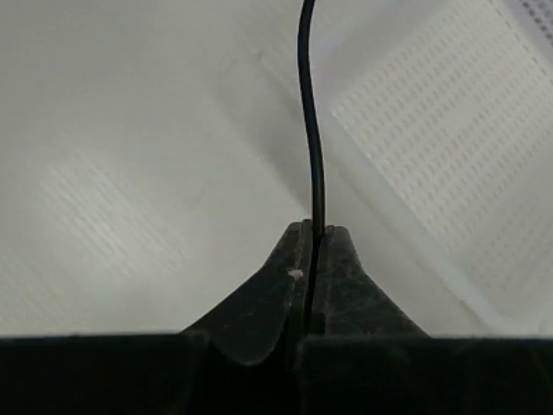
- Please report how much more distance separates the camera from point 148,150 than from point 341,309. Reply in plain English.
- Depth difference is 13.0 inches.
- Is it point 296,310 or point 13,319 that's closer to the camera? Reply in plain English.
- Point 296,310.
- Find the depth of point 475,74. Reply in plain English.
- 20.3 inches, roughly.
- How far does point 279,109 sit from point 341,309? Reply in plain English.
- It's about 14.9 inches.
